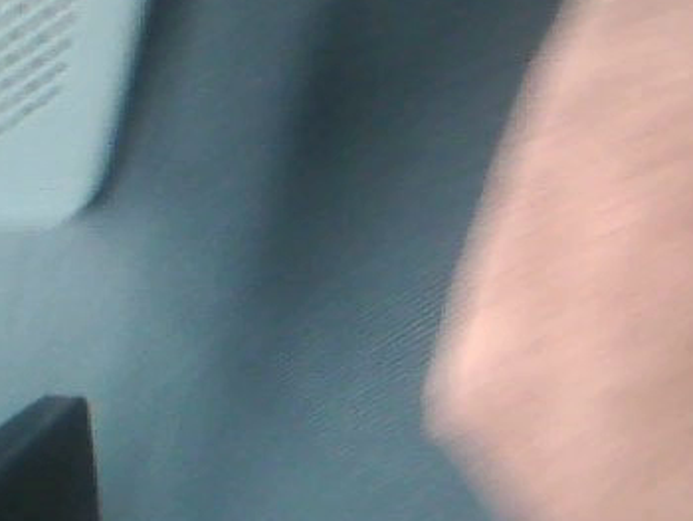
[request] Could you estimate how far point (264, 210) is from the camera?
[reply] 299 mm
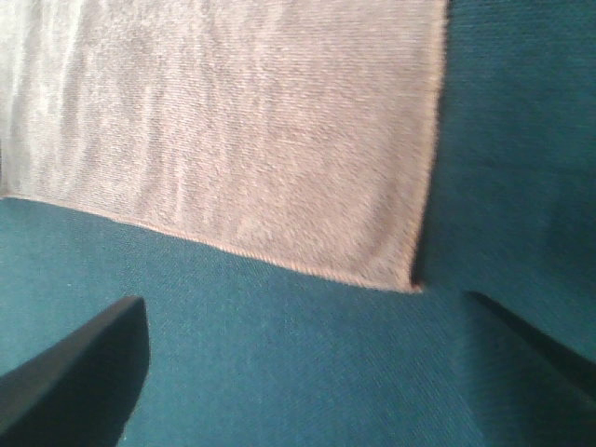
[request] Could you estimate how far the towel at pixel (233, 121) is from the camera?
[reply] 211 mm
